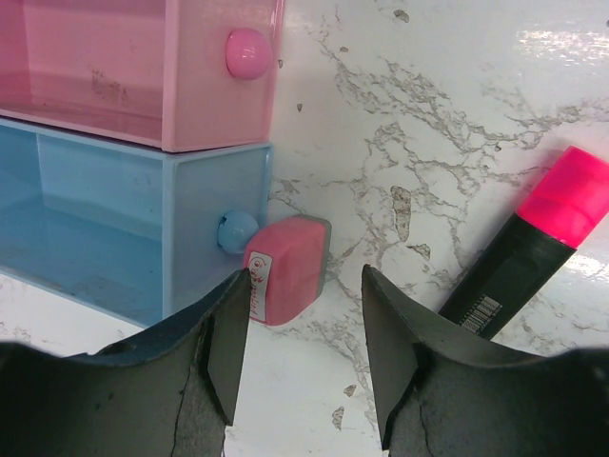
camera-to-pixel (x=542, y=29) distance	0.14 m
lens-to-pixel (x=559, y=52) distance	0.14 m
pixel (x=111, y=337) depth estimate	0.26 m
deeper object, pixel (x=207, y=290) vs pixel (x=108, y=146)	Pixel (x=207, y=290)
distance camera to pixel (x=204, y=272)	0.16 m
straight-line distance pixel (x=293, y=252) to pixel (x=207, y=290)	0.04 m
